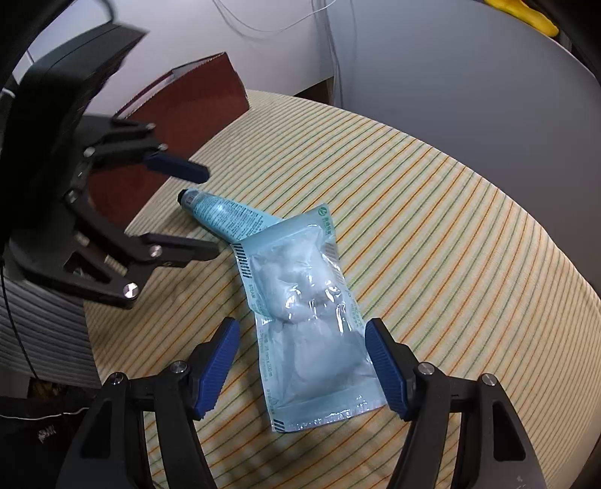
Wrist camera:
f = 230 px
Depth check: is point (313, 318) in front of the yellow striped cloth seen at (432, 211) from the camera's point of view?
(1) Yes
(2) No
1
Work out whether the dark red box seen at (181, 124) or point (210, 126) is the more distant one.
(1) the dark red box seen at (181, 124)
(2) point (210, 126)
2
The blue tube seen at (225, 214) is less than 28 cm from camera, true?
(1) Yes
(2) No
1
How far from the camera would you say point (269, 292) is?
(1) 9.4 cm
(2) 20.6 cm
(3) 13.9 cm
3
